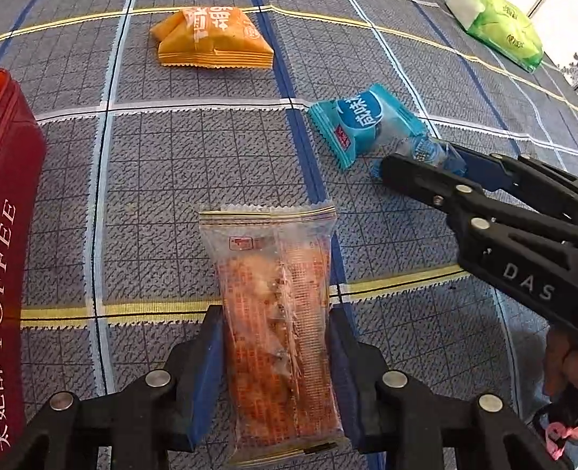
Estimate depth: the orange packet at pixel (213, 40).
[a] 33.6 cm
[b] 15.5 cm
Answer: b
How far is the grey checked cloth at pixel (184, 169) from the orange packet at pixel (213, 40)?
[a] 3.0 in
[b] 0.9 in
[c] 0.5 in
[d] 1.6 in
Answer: a
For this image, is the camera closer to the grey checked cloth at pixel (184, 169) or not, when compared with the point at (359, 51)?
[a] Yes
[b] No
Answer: a
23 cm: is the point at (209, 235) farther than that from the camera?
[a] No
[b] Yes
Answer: a
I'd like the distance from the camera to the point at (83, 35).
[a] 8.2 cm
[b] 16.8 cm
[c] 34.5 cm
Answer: b
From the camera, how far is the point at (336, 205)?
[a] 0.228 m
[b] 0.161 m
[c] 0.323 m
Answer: b
